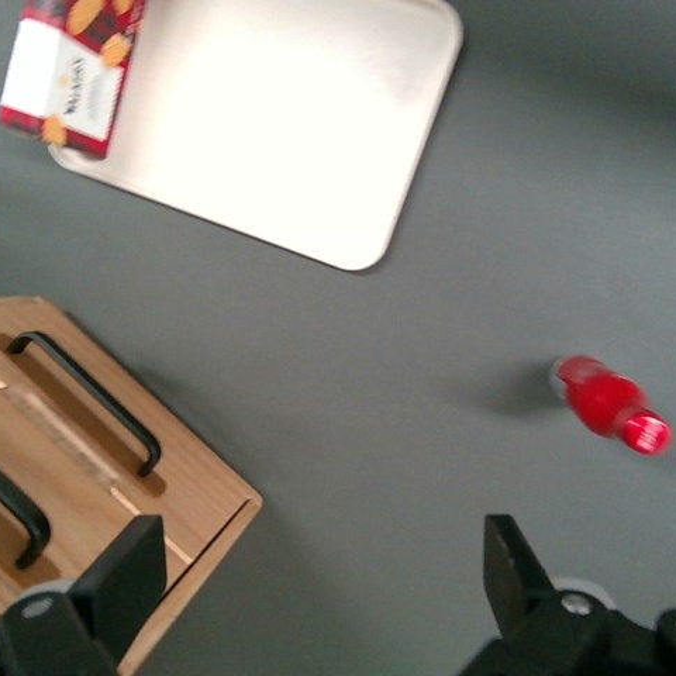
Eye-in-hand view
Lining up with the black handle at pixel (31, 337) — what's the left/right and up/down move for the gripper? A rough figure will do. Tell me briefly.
276 millimeters left and 13 millimeters up, roughly.
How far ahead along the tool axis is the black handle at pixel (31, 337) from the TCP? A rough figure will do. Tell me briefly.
324 millimeters from the fingertips.
